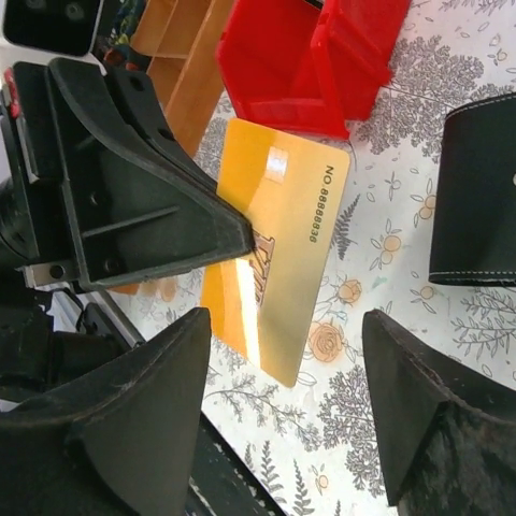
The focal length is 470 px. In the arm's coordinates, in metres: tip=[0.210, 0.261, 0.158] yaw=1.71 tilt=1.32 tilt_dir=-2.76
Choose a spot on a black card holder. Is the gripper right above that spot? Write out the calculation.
Black card holder: pixel (505, 182)
Where the gripper would land: (313, 327)
Error right in the picture ≈ 0.037 m
Error up in the picture ≈ 0.091 m
Picture right, in the arm's axes = (cos(yaw), sin(yaw)) = (cos(1.71), sin(1.71)) = (-0.139, 0.990)
Picture up, in the arm's axes = (-sin(yaw), cos(yaw)) = (-0.990, -0.139)
Move = error right · picture right + error up · picture up = 0.037 · (-0.139, 0.990) + 0.091 · (-0.990, -0.139) = (-0.095, 0.024) m
Goal = tip + move = (0.210, 0.261) + (-0.095, 0.024) = (0.115, 0.285) m
Distance to move = √((-0.095)² + 0.024²) = 0.098 m
Lined up (within 0.02 m)? 0.098 ≥ 0.02, so no
